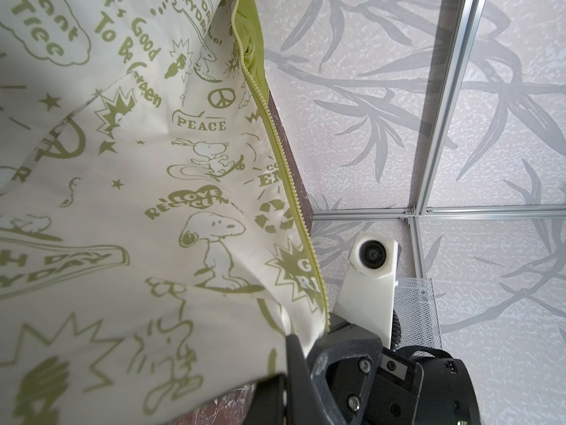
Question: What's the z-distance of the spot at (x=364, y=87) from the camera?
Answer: approximately 21.8 inches

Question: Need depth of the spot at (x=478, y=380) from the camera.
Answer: approximately 24.1 inches

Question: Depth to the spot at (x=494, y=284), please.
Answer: approximately 27.6 inches

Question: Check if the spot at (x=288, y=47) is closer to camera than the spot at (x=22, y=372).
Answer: no

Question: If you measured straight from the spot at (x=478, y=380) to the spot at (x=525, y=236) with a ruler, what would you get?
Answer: approximately 17.2 inches

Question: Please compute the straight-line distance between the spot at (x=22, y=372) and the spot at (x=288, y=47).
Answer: approximately 23.1 inches

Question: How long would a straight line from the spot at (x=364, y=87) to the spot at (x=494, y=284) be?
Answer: approximately 26.1 inches

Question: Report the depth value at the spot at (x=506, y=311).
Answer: approximately 26.1 inches

